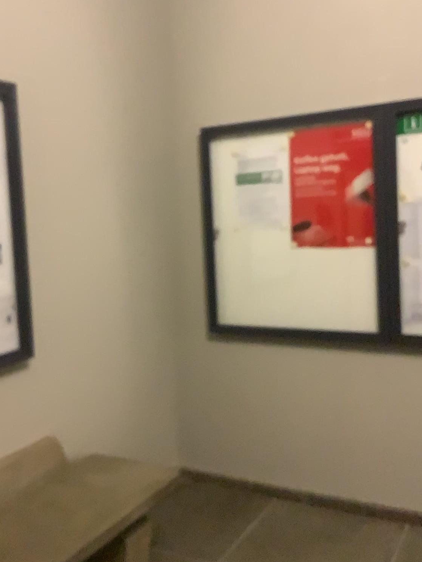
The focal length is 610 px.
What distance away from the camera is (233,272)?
11.0 ft

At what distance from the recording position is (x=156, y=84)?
343 cm

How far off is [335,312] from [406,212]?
60cm

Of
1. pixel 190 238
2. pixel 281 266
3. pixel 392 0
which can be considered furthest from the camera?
pixel 190 238

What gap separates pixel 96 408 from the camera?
3.02 metres

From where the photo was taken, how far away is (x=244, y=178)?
3238mm

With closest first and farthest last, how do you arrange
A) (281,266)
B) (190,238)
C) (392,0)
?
(392,0) < (281,266) < (190,238)

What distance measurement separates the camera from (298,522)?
3025 mm

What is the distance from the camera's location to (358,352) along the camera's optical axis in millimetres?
3063

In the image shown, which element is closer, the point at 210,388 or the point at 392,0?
the point at 392,0

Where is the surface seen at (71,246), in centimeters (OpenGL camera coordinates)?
(-65, 16, -285)

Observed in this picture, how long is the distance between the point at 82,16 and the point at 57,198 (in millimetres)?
899

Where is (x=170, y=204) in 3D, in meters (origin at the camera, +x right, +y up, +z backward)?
(-0.23, 0.44, -3.48)

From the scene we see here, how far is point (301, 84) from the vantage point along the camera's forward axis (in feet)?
9.96

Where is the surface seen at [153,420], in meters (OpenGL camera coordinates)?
(-0.33, -0.79, -3.52)

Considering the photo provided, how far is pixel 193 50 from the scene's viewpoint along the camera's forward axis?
130 inches

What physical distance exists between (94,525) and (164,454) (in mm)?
1414

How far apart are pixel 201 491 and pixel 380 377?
117cm

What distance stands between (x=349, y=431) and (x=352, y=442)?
0.19ft

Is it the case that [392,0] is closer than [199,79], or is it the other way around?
[392,0]

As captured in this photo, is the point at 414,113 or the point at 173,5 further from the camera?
the point at 173,5

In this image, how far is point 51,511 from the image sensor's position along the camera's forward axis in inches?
90.7

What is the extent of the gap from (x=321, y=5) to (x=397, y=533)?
252 cm
